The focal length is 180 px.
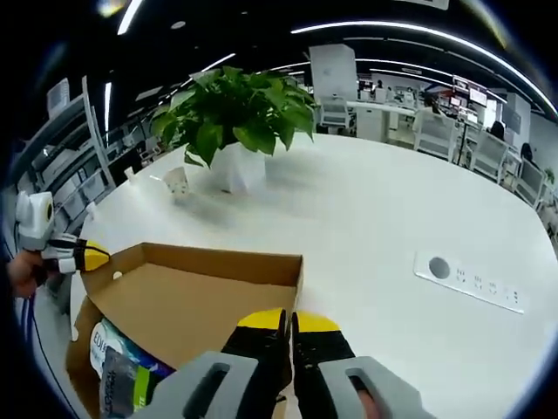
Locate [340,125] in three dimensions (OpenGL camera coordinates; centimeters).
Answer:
(82.9, 156.7, -252.7)

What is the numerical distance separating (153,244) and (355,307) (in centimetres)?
32.5

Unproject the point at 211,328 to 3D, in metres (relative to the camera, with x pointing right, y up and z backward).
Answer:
(-0.083, -0.113, -0.166)

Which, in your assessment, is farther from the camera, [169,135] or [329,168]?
[329,168]

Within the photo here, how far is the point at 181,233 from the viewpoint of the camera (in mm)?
348

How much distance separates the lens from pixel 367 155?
545mm

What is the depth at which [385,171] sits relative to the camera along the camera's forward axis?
45.0cm

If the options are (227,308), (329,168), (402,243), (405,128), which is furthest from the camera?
(405,128)

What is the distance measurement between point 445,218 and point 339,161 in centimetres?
34.7

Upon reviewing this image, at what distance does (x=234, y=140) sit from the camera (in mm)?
338

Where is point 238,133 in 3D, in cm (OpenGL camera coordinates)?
(-8.5, 15.6, -28.3)

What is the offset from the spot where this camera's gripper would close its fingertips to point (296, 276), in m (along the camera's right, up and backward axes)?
(0.000, -0.007, -0.089)

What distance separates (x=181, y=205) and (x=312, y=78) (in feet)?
17.675

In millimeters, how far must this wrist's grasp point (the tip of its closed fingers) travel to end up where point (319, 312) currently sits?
90

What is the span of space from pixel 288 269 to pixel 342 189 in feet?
0.833

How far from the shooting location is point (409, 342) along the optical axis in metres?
0.145

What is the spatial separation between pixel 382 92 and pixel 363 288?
542.1 cm

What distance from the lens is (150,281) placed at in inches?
9.04

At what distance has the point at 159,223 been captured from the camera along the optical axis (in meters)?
0.394

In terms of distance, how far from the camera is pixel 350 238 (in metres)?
0.283

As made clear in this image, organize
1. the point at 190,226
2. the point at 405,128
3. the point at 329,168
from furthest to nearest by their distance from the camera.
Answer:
1. the point at 405,128
2. the point at 329,168
3. the point at 190,226

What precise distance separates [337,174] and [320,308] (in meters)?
0.355

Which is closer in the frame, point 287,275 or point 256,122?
point 287,275

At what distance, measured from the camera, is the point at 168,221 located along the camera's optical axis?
391 millimetres

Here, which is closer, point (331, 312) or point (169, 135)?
point (331, 312)

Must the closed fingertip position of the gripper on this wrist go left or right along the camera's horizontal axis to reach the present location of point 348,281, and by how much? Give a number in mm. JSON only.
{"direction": "right", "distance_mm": 68}

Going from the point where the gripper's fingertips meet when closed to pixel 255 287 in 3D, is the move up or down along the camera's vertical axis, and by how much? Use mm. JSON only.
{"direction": "down", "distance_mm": 25}
